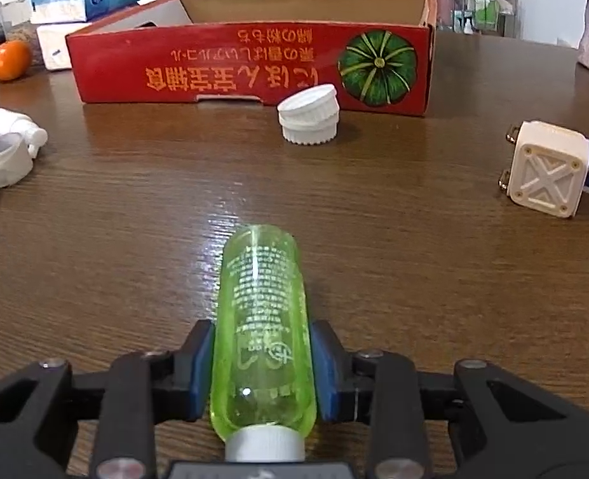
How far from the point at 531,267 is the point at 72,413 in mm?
198

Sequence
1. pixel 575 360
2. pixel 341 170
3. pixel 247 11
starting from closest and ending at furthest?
pixel 575 360, pixel 341 170, pixel 247 11

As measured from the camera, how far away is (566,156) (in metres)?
0.213

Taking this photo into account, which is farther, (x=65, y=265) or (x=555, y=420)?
(x=65, y=265)

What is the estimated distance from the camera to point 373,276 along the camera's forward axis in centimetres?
20.6

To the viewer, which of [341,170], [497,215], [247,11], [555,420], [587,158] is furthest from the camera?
[247,11]

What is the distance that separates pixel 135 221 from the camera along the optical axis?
0.817 feet

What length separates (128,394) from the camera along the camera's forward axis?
77 mm

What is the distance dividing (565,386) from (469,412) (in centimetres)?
10.5

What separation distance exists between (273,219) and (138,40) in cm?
22.8

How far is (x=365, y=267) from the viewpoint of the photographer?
0.693 feet

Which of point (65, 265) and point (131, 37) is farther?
point (131, 37)

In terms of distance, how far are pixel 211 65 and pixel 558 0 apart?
143.1 centimetres

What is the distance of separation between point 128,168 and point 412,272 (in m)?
0.197

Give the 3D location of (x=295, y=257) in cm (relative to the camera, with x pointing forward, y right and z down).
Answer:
(16.5, 0.0, 0.6)

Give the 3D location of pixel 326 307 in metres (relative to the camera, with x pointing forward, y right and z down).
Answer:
(0.193, 0.013, 0.028)

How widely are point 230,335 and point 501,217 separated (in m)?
0.172

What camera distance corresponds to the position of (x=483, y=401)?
7.6 centimetres

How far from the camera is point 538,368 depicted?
0.520 feet

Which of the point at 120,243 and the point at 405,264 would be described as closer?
the point at 405,264

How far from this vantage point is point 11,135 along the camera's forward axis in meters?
0.309

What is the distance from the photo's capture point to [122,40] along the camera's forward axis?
362 millimetres

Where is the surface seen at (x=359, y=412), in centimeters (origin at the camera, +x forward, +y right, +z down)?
(9.5, 1.4, 3.7)
